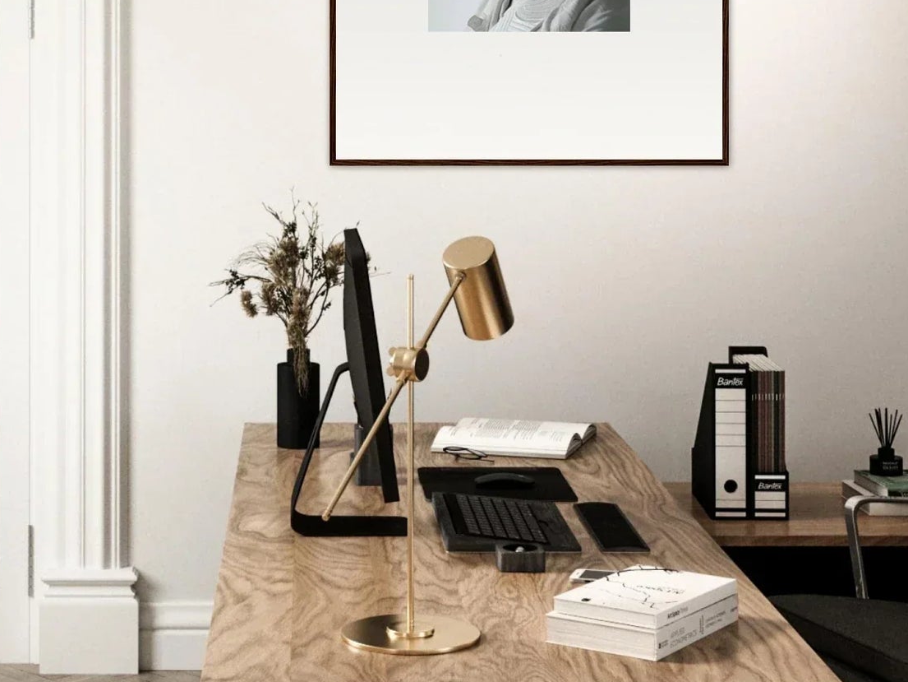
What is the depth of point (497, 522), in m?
2.572
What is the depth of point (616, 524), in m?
2.568
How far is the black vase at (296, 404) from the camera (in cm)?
330.1
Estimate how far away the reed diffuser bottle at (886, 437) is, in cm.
369.1
